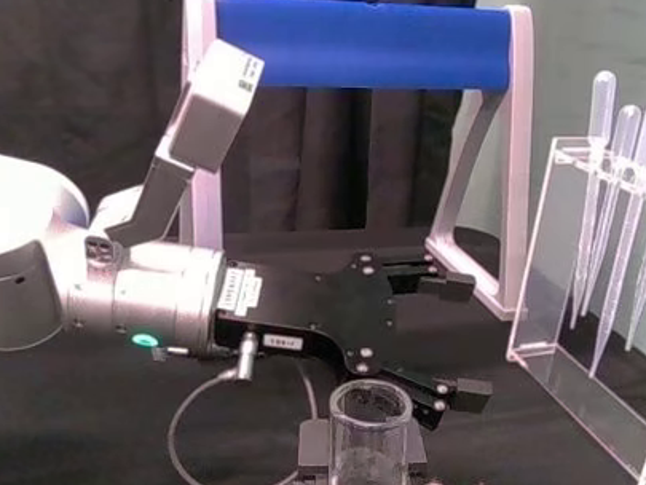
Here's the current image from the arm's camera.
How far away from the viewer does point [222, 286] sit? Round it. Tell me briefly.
Along the camera's viewing axis, point [222, 286] is 34 cm out.

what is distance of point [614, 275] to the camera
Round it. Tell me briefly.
The z-distance from the camera to point [614, 275] is 44 cm.

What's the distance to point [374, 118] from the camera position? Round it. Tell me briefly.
From where the picture was taken, point [374, 118] is about 90 cm away.

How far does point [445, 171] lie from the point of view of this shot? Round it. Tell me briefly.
The camera sees point [445, 171] at a depth of 91 cm.

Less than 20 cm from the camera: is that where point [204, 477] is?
Nope

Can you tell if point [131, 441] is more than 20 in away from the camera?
Nope

